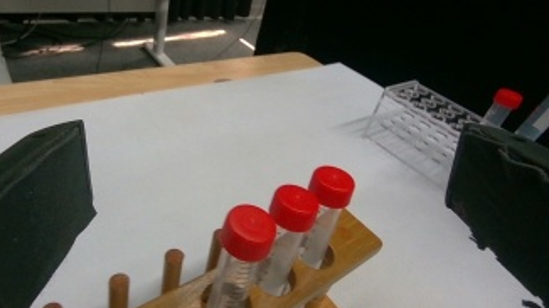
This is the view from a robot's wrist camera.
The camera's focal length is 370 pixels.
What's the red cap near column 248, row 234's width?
2.0 cm.
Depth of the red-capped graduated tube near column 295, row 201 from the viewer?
15.9 cm.
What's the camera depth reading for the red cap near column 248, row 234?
13.7 cm.
